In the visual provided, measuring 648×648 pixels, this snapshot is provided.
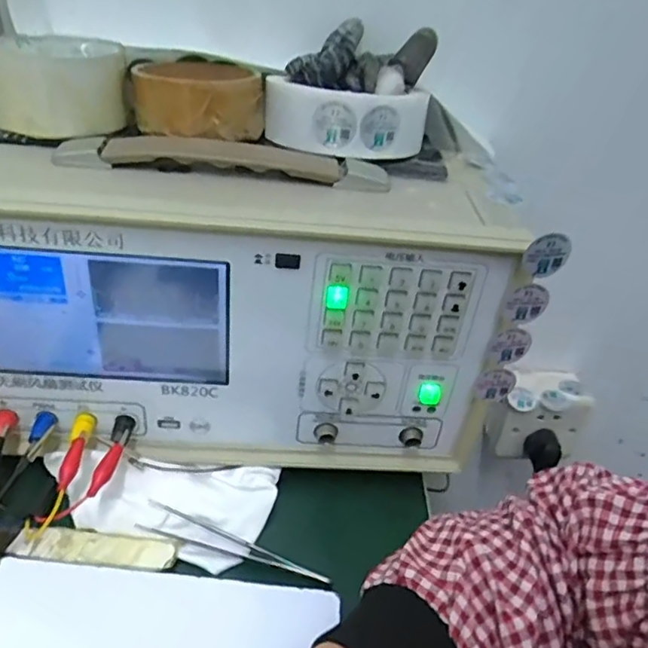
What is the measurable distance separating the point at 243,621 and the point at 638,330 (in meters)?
0.471

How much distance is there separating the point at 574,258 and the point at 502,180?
0.171 meters

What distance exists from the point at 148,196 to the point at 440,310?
0.177 meters

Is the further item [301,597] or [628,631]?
[301,597]

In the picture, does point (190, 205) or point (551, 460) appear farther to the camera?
point (551, 460)

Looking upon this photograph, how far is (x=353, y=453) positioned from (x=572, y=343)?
31.4 cm

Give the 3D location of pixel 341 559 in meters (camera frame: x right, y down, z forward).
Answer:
(0.012, 0.162, 0.405)

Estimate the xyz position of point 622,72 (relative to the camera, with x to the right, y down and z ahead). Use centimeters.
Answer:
(15.3, -12.8, 30.0)

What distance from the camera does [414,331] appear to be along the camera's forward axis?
1.135 ft

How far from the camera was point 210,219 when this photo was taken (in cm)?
30.3

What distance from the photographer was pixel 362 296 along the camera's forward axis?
33.2 cm

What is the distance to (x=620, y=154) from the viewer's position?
1.298 feet

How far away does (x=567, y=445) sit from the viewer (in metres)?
0.611

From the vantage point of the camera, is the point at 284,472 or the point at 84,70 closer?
the point at 84,70

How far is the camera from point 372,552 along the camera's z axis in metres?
0.410

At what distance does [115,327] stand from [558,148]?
31.2 centimetres

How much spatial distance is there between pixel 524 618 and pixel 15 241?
32.6cm

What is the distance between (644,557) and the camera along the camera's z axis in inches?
11.44

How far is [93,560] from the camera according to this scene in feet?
1.139

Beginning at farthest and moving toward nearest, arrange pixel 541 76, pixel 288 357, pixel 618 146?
1. pixel 288 357
2. pixel 618 146
3. pixel 541 76

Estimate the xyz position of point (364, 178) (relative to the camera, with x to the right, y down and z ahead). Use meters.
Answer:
(0.024, -0.088, 0.355)

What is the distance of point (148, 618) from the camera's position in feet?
1.060

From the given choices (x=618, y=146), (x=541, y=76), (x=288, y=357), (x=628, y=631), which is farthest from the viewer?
(x=288, y=357)
